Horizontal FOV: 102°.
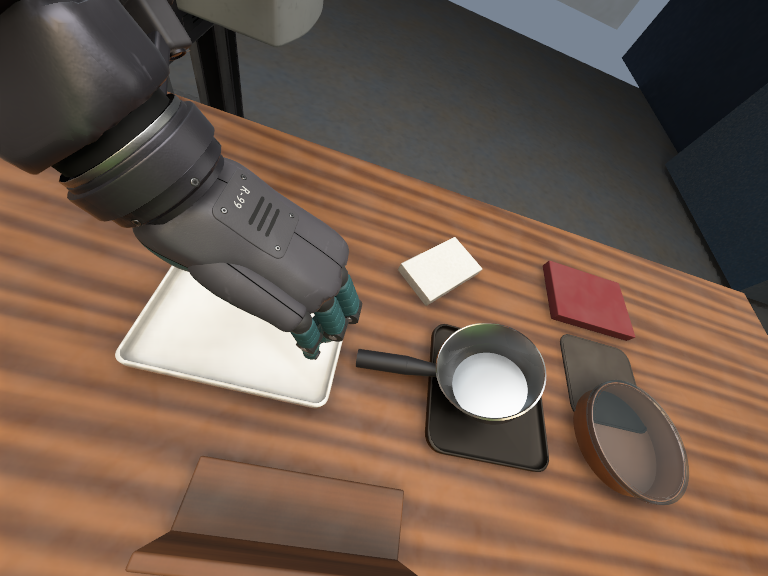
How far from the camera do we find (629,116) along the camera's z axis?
3.476 metres

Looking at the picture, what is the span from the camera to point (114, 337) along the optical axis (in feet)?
1.055

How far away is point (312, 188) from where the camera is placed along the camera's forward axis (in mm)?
498

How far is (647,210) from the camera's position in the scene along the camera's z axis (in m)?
2.533

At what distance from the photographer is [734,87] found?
9.797 ft

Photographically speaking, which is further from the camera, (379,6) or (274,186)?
(379,6)

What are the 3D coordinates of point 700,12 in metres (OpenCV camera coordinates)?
(3.588, -3.123, 3.547)

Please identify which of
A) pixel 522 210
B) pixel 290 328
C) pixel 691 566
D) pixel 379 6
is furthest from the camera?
pixel 379 6

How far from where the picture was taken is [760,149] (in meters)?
2.277

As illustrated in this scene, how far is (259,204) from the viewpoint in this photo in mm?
163

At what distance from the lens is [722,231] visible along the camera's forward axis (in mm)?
2366

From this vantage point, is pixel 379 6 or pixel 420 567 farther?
pixel 379 6

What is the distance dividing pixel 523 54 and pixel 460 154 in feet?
7.752

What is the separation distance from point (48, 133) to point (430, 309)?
0.398 metres

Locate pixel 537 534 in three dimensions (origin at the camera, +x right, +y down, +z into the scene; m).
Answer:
(0.169, 0.272, 0.345)

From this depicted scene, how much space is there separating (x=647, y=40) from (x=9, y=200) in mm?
6378

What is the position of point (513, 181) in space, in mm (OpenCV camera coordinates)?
(903, -743, 2183)

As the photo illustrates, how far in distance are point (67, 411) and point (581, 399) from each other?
585 millimetres

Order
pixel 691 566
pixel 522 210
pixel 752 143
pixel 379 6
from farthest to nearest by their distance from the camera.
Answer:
pixel 379 6, pixel 752 143, pixel 522 210, pixel 691 566

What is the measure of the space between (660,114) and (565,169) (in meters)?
2.452

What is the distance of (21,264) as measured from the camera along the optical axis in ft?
1.082

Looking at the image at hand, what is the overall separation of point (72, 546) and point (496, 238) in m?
0.623

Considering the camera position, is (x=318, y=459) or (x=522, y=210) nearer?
(x=318, y=459)
